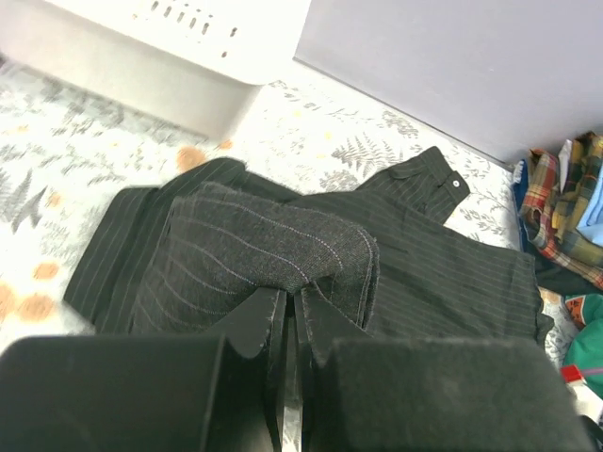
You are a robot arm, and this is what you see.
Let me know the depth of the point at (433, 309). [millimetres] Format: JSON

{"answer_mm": 535}

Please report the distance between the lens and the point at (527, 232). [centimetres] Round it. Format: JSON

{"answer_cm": 63}

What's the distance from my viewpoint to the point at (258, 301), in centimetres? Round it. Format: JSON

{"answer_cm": 10}

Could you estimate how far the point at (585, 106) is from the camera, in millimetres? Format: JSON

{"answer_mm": 608}

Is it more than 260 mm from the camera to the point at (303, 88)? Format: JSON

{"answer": true}

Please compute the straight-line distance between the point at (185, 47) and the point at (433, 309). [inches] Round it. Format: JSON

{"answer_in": 18}

